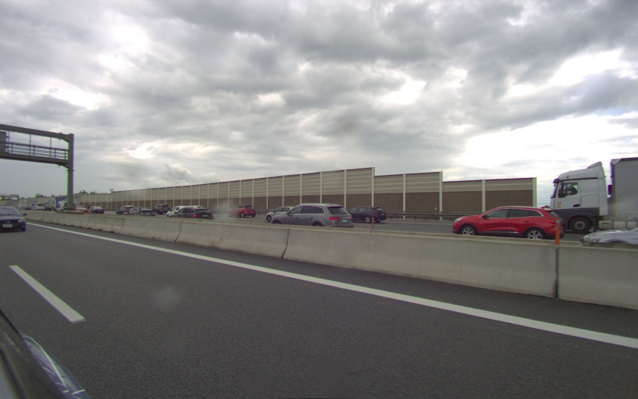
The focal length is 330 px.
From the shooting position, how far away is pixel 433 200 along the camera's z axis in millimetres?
33999

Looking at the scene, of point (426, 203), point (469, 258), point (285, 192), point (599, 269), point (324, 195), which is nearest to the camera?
point (599, 269)

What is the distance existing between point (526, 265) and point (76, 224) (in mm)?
25923

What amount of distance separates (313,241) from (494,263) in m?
4.14

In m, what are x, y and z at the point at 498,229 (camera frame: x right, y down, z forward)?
(8.15, 1.35, 14.67)

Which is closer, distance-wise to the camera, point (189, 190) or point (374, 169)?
point (374, 169)

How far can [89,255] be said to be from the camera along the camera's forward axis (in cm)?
1029

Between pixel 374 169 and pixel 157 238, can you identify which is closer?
pixel 157 238

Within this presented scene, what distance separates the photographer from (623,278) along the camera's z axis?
15.3ft

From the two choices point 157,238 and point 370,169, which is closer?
point 157,238

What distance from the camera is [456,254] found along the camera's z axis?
617 cm

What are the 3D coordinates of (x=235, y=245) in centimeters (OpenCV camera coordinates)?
(-247, 146, 1044)

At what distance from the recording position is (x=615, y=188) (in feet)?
57.2

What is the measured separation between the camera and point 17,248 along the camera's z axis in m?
12.1

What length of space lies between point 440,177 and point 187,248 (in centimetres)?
2824

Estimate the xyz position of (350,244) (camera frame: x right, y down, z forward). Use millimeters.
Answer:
(850, 1032, 7680)

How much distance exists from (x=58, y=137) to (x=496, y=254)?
38.7m

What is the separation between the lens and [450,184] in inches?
1304

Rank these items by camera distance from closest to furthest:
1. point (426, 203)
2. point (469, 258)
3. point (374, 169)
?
point (469, 258), point (426, 203), point (374, 169)

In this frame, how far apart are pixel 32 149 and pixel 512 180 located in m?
42.7

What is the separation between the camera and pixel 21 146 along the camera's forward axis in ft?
95.3

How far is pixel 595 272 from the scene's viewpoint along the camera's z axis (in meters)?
4.88

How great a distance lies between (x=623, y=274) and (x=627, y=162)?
1742 cm
